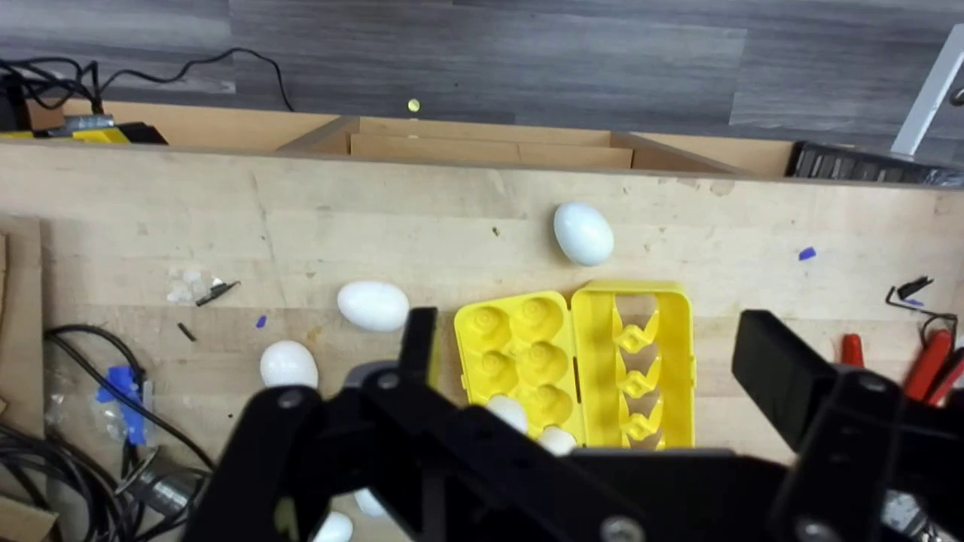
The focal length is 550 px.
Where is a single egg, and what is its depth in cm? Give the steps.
Position in the image: (584, 234)
Edges: (563, 203), (601, 263)
Size in the image = √((601 - 563)² + (263 - 203)²) = 71 px
Physical size ≈ 6.1 cm
Distance from the camera = focal length · physical size / size in the image = 550 · 6.1 / 71 = 47.3 cm
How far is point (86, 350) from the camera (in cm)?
50.3
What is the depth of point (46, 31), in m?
1.33
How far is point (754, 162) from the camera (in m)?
1.50
